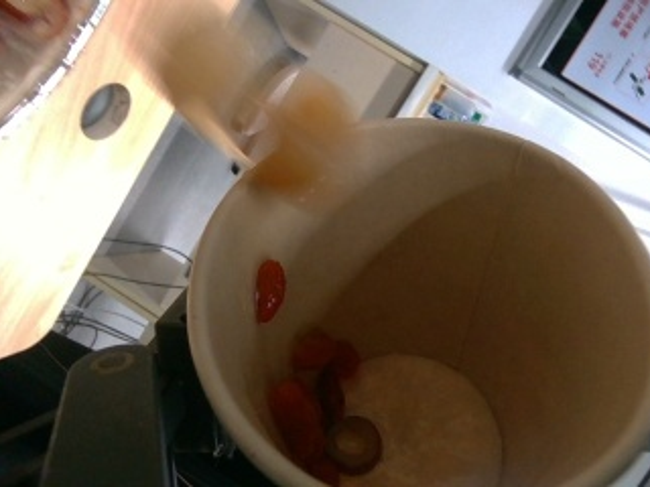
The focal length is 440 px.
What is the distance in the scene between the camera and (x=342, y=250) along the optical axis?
11.7 cm

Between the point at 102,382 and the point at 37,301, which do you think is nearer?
the point at 102,382

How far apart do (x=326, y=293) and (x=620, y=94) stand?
1.576m

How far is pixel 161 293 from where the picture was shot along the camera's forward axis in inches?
61.24

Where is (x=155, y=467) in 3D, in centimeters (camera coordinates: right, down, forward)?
(-1.8, 2.5, 5.0)

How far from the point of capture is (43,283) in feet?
1.378

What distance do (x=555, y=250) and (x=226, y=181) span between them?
230.2 cm

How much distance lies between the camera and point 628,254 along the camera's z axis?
0.235 feet

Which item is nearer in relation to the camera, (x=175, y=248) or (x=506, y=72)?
(x=506, y=72)

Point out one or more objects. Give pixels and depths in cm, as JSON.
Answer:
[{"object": "cup", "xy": [500, 264], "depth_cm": 11.1}]

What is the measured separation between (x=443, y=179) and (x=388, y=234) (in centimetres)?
2.2

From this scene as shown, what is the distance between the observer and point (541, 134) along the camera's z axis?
135.7cm

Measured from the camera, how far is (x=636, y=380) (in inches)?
2.45

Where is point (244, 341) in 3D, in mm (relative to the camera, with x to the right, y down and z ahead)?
(-15, 19, 87)

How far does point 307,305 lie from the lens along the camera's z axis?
0.118 m

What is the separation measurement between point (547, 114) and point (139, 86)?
4.357ft

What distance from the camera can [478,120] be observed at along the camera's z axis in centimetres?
146.9

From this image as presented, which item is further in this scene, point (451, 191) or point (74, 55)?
point (74, 55)
